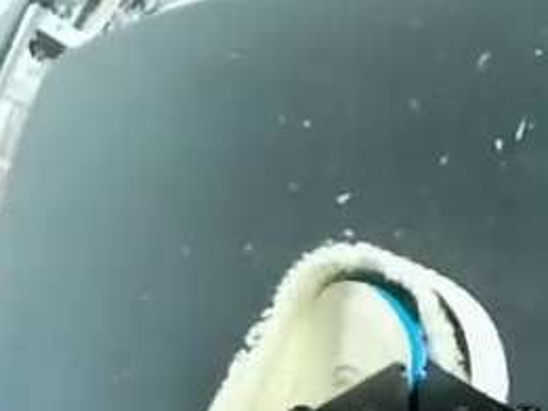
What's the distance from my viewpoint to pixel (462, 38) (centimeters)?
approximately 16.8 centimeters
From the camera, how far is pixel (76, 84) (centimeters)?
approximately 40.7 centimeters
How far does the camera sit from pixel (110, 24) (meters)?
approximately 2.138 meters
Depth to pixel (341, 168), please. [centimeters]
approximately 18.5 centimeters
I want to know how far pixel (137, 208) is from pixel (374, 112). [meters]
approximately 0.159 meters
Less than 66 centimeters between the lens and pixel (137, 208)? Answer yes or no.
yes
